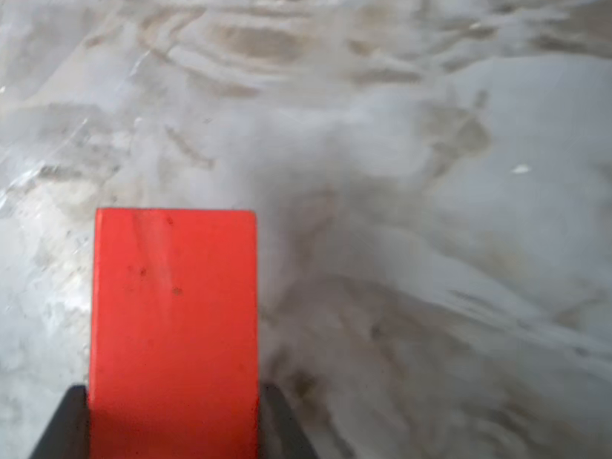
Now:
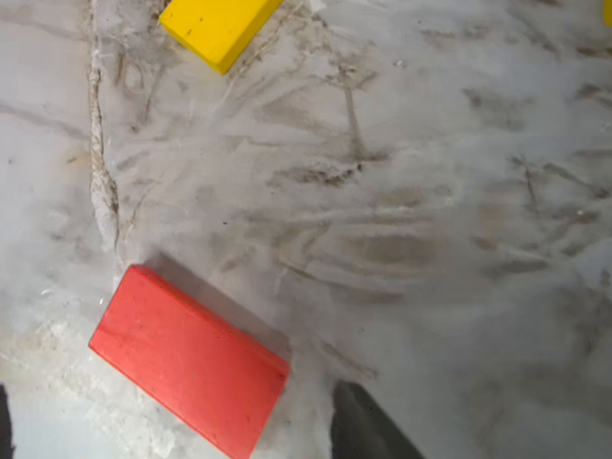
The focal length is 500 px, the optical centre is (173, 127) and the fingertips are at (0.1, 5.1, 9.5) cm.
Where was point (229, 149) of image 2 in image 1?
out of view
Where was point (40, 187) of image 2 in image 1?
out of view
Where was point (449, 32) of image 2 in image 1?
out of view
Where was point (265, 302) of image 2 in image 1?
[121, 81]
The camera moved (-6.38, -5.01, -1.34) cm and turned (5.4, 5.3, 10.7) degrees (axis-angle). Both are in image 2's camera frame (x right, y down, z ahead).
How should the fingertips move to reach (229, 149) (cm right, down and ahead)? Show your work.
Match in image 1: out of view, so can't triangulate
Estimated depth ≈ 18.6 cm
Right of the camera = (x - centre x) × depth / focal length = (229 - 173) × 18.6 / 500 = 2.1 cm
Down from the camera = (y - centre y) × depth / focal length = (149 - 127) × 18.6 / 500 = 0.8 cm
Offset = (right, down, depth) - fingertips = (2.1, 0.8, 18.6) - (0.1, 5.1, 9.5) = (2.0, -4.3, 9.1) cm
Between the fingers? no
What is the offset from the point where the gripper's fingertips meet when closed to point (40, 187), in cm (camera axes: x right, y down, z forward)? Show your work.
Match in image 1: out of view, so can't triangulate
Estimated depth ≈ 20.1 cm
Right of the camera ≈ -5.4 cm
Down from the camera ≈ 2.2 cm
Offset = (right, down, depth) - fingertips = (-5.4, 2.2, 20.1) - (0.1, 5.1, 9.5) = (-5.5, -2.9, 10.6) cm
Between the fingers? no
